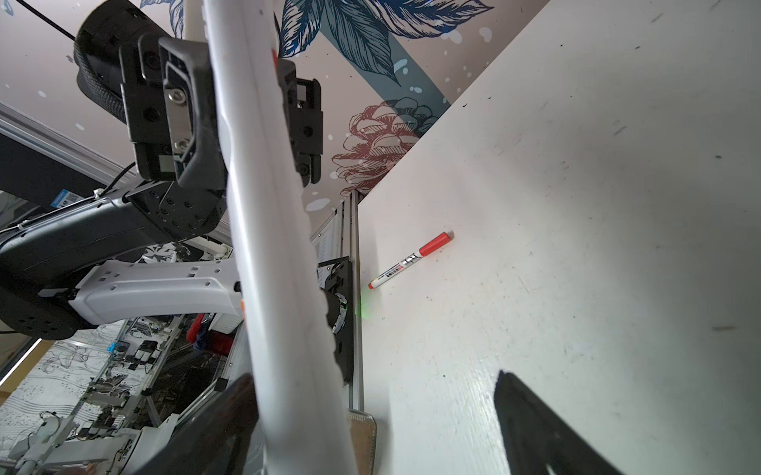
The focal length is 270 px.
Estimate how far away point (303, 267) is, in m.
0.073
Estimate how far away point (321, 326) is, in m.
0.074
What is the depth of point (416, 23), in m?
0.465
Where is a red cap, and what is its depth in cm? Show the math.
Position in the image: (442, 238)
Opposite edges: (420, 253), (448, 235)
Size in pixels = √((448 - 420)² + (253 - 235)²) = 33 px
Actual size ≈ 4.0 cm
Distance from the camera = focal length · actual size / size in pixels = 270 · 4.0 / 33 = 32.7 cm
